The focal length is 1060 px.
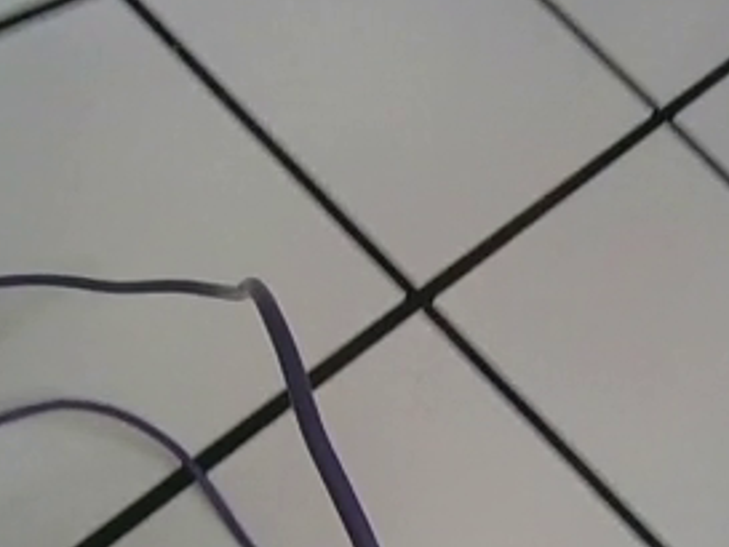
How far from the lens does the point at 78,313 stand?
19.7cm

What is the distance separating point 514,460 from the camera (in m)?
0.21

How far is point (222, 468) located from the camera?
0.620 ft

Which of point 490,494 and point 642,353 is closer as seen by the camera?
point 490,494

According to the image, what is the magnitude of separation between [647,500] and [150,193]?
0.391 feet

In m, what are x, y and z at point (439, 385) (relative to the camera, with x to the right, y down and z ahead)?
(0.015, 0.023, 0.213)

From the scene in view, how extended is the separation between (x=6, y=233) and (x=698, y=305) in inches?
6.05

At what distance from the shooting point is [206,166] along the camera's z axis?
225 millimetres

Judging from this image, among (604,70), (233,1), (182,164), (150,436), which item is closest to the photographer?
(150,436)

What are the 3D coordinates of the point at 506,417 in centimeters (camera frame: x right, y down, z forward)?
(2.9, 3.0, 21.4)

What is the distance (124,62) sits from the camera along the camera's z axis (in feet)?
0.77

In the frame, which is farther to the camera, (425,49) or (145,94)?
(425,49)

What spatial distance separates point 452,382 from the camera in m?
0.21

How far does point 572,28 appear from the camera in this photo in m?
0.29

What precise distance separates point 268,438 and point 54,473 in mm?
39

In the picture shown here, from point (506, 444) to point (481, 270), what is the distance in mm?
42

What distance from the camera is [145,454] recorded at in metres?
0.19

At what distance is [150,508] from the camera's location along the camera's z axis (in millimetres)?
181

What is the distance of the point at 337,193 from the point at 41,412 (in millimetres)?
81

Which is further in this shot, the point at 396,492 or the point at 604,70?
the point at 604,70

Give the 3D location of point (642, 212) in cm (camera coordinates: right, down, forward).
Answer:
(6.8, -1.5, 25.8)

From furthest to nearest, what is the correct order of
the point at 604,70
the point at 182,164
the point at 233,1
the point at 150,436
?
the point at 604,70 → the point at 233,1 → the point at 182,164 → the point at 150,436
